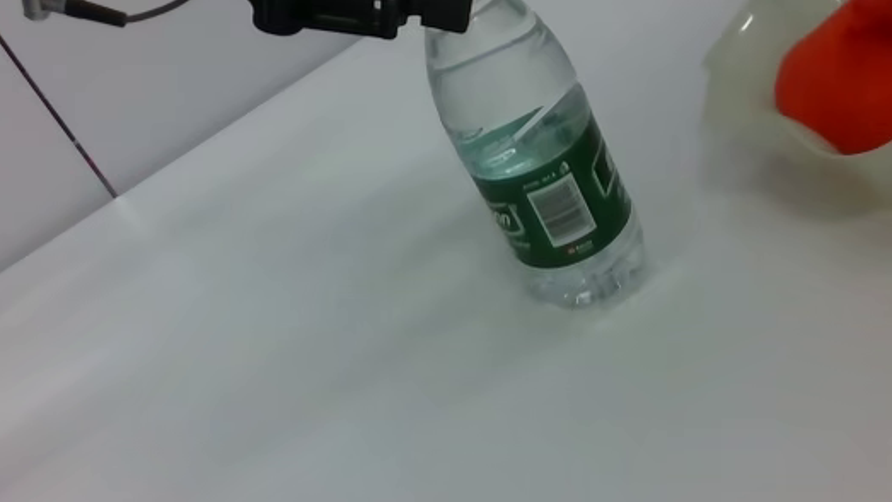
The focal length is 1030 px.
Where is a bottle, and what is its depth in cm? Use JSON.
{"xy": [510, 103], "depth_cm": 41.8}
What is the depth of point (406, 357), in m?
0.511
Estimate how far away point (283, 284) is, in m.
0.630
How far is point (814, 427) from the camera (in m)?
0.368
